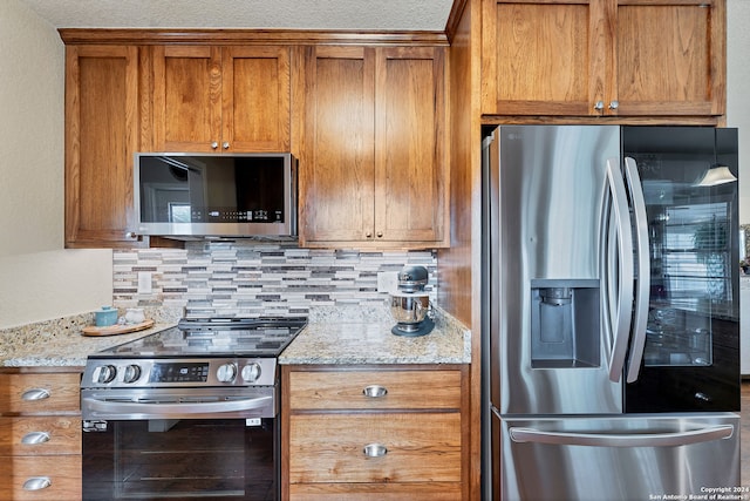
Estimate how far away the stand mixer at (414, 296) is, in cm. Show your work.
Edges: (408, 264), (413, 337)
Actual size ≈ 34.2 cm
Size in pixels = √((413 - 408)² + (337 - 264)²) = 73 px
Focal length ≈ 390 px
Distance = focal length × actual size / size in pixels = 390 × 34.2 / 73 = 182.7 cm
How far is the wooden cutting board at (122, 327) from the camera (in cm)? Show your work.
Edges: (81, 332), (154, 325)
Actual size ≈ 35.8 cm
Size in pixels = √((154 - 81)² + (332 - 325)²) = 73 px
Distance = focal length × actual size / size in pixels = 390 × 35.8 / 73 = 191.3 cm
